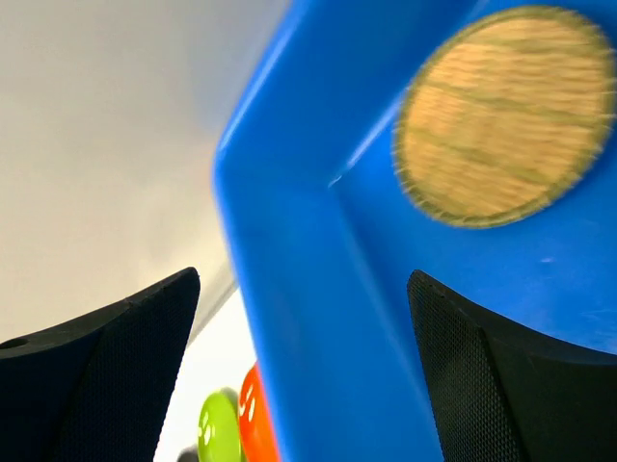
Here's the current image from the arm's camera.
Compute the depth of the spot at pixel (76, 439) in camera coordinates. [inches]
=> That's 3.0 in.
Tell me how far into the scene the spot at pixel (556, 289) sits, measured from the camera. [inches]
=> 10.5 in or so.
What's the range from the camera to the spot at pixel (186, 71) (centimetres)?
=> I'd estimate 34.5 cm.
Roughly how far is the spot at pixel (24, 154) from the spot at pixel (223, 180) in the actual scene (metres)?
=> About 0.186 m, straight-line.
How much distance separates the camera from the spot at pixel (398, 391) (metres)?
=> Roughly 0.328 m from the viewpoint.
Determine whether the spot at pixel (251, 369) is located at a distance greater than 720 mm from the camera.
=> no
